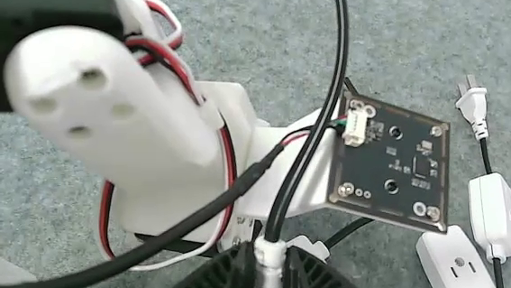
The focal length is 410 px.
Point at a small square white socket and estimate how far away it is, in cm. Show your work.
Location: (455, 281)
Edges: (429, 281), (479, 256)
Span in pixels = sqrt((479 - 429)**2 + (281 - 256)**2) = 56 px
Real span ~ 3.4 cm
Distance = focal length * real span / span in pixels = 410 * 3.4 / 56 = 24.9 cm
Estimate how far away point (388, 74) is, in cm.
33.9
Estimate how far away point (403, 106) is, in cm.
32.5
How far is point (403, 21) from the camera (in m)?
0.37
